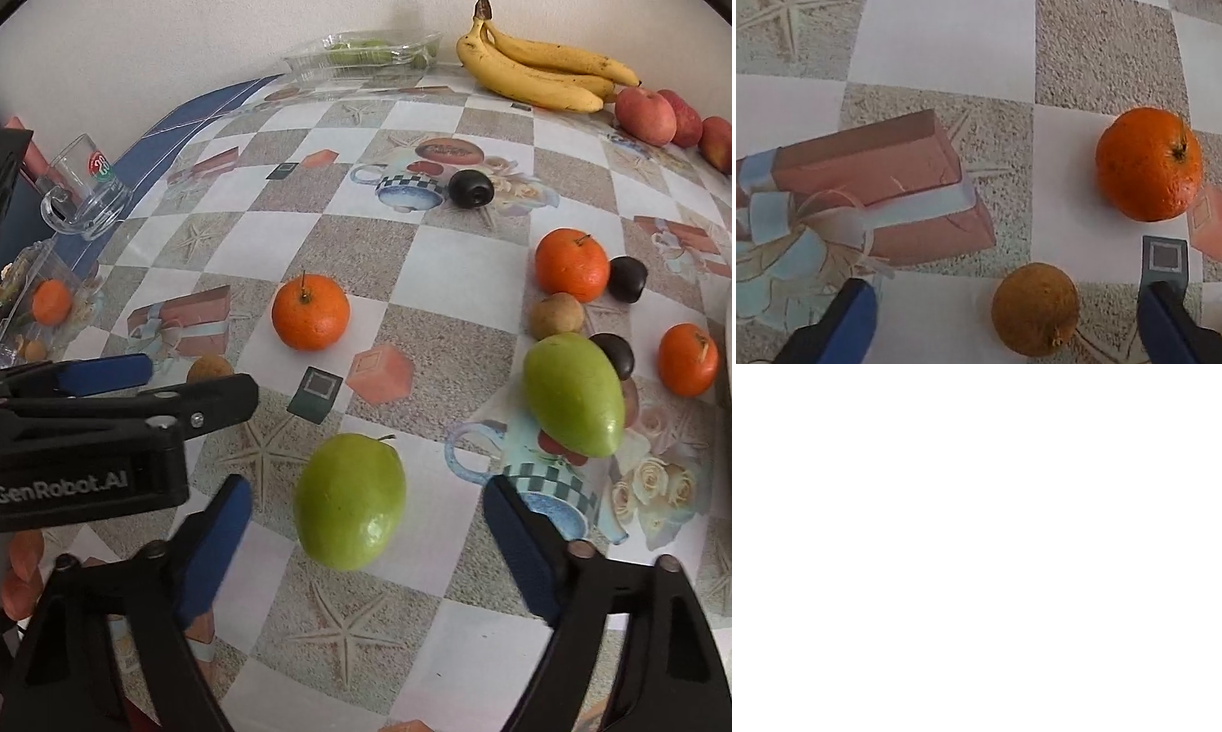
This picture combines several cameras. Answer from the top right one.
How far is the orange at <1149, 163> from me, looking through this camera? A rough figure will do.
0.12 m.
From where this photo was taken, how far away is the brown kiwi at <1035, 309>? A rough figure will do.
0.11 m.
